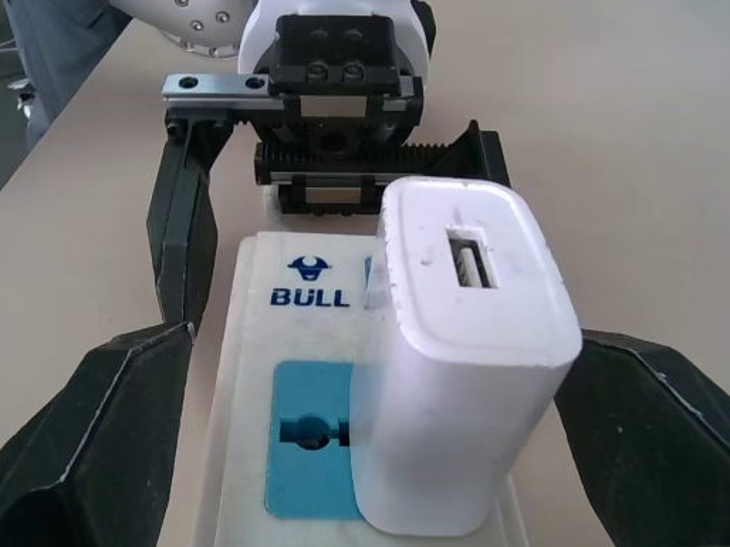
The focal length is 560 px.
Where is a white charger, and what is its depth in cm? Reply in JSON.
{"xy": [472, 343], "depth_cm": 7.0}
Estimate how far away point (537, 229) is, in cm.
9.3
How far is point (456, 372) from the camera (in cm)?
7.0
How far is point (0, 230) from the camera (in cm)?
20.7
